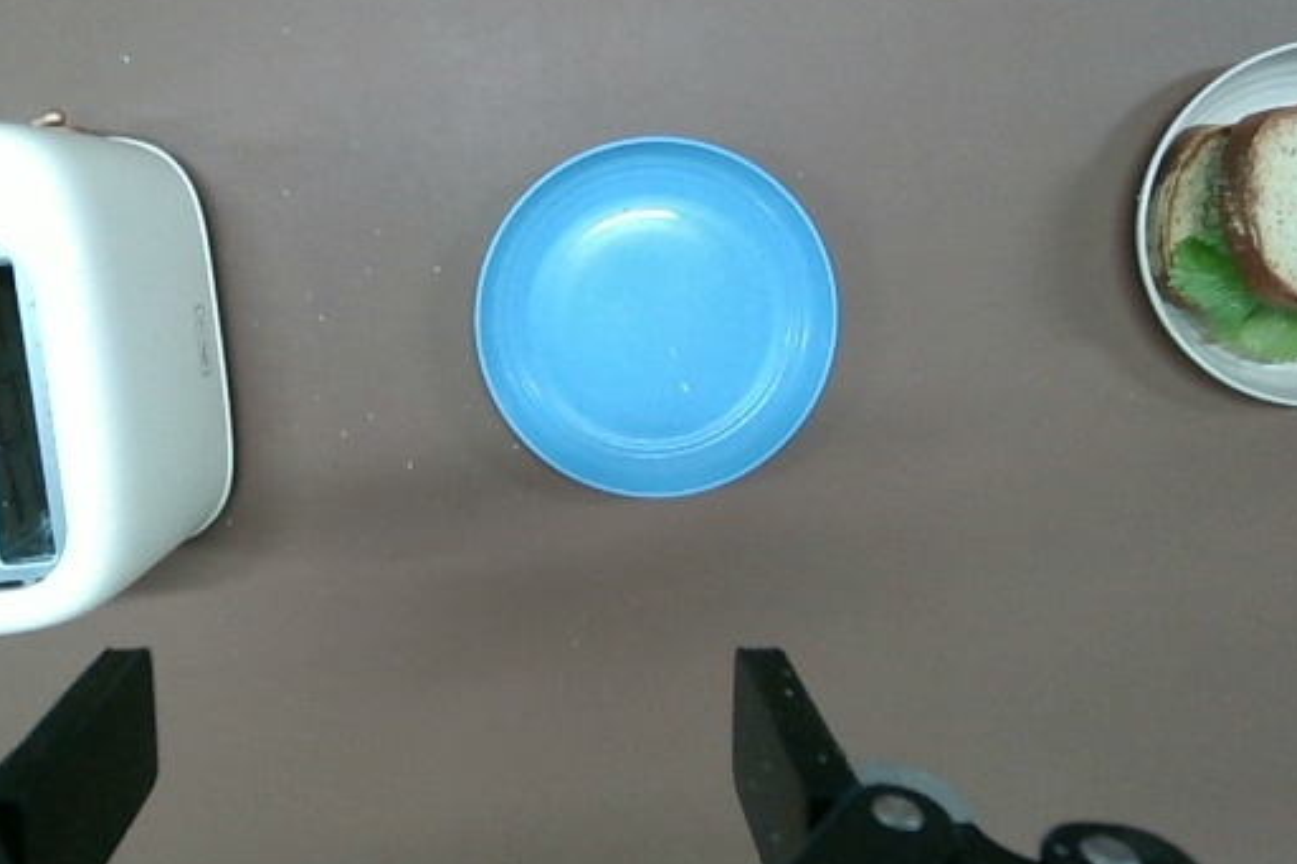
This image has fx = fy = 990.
- Please report the distance between the lens and the bread slice at (1270, 145).
1. 19.1 in
2. 12.8 in
- 1
- Determine the physical width of the blue plate.
1. 16.4 in
2. 3.7 in
3. 7.8 in
- 3
- Find which of the blue plate and the toaster lies farther from the camera.
1. the toaster
2. the blue plate
- 2
